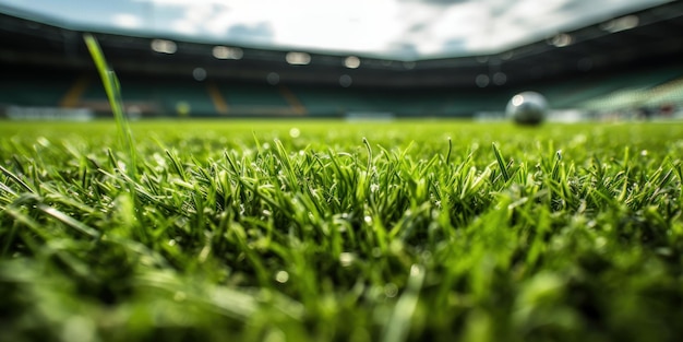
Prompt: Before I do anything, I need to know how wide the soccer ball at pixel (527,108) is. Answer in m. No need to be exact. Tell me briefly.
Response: Somewhere near 0.2 meters.

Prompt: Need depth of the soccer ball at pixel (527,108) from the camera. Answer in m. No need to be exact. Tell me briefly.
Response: 2.3 meters or so.

